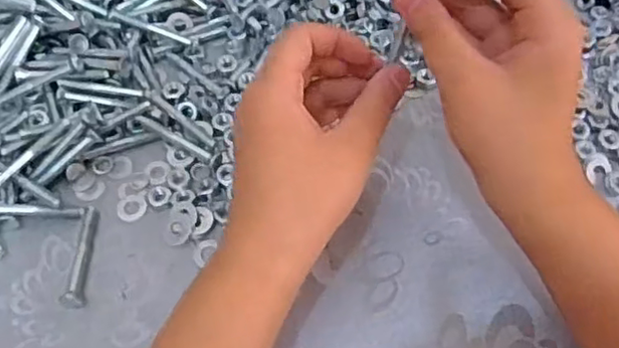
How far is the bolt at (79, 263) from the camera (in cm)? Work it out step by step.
Edge pixels: (89, 206), (73, 307)
Real size ≈ 5.4 cm
Size in the image = sqrt((89 - 73)^2 + (307 - 206)^2) = 102 px
Focal length ≈ 640 px
Depth = focal length * real size / size in the image = 640 * 5.4 / 102 = 33.9 cm
